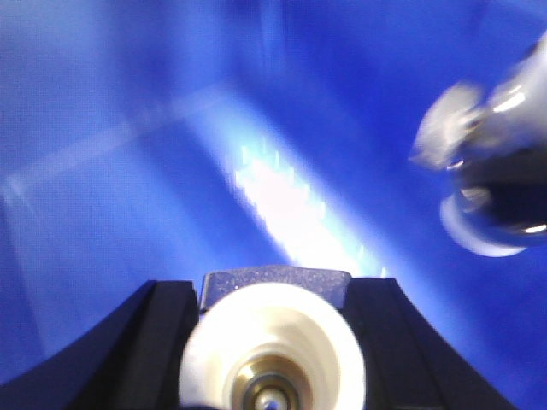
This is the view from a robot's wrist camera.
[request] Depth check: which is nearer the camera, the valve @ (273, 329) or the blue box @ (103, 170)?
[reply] the valve
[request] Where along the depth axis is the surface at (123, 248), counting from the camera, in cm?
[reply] 31.0 cm
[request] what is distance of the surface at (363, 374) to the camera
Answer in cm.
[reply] 7.8 cm
